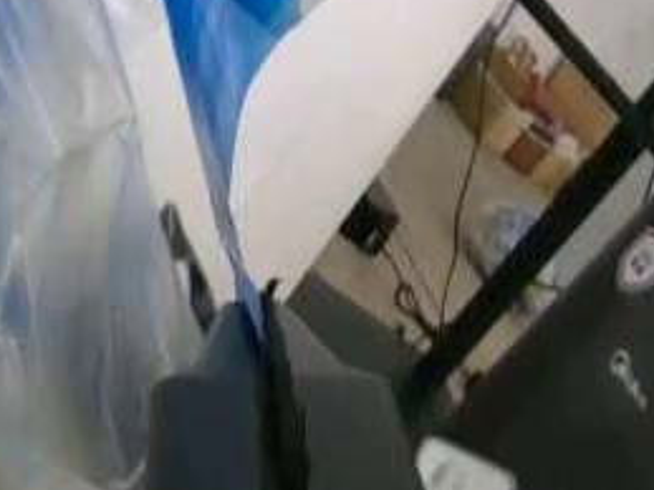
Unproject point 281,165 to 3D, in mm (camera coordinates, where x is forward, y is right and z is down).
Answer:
(618, -35, -43)

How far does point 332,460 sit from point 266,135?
496mm

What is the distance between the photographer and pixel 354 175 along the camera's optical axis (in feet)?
2.26

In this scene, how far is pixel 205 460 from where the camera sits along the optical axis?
100 millimetres

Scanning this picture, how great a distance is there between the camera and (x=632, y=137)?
1.33 metres

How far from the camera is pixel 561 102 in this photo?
3741 millimetres

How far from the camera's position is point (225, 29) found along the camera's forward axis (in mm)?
161

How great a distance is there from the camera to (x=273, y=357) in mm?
122

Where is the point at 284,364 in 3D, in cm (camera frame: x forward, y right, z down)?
(11.7, -0.6, 1.3)

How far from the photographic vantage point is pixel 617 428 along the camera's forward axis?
27.41 inches

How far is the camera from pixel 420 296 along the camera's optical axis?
2.04 m

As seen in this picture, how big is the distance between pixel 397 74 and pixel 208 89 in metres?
0.49

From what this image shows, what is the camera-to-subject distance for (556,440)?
71.6 centimetres

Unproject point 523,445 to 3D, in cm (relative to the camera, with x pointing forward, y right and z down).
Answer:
(72.9, 16.6, 13.0)
